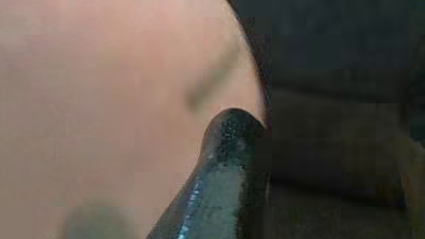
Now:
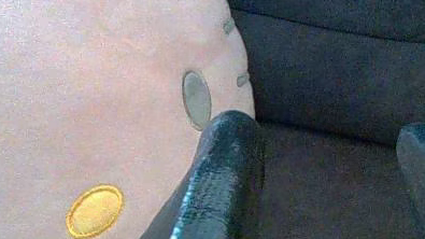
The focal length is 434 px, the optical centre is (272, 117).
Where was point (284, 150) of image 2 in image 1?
hidden
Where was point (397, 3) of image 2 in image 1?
[360, 65]
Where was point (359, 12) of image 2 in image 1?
[324, 72]
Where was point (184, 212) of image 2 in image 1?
on the gripper
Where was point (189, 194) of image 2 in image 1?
on the gripper
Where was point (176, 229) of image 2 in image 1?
on the gripper
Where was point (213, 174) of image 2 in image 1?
on the gripper
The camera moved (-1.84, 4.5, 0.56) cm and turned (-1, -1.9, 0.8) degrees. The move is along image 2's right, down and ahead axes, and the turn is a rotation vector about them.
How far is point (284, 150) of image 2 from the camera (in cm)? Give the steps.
Same point in image 1: hidden, so can't triangulate
Estimated depth ≈ 42.9 cm
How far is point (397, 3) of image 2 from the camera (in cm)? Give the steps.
Same point in image 1: (360, 65)
Lens distortion: small
Corrected for the turn = (360, 65) rotated by (1, 1.9, -0.8) degrees = (375, 56)
Parallax in y = 56 - 3 = 53 px
Pixels from centre = 56 - 117 = -61 px
Depth = (focal length * move down - pixels from centre * move ahead) / parallax = (434 * 4.5 - (-61) * 0.56) / 53 = (1953 - (-34.16)) / 53 = 1987.16 / 53 = 37.5 cm
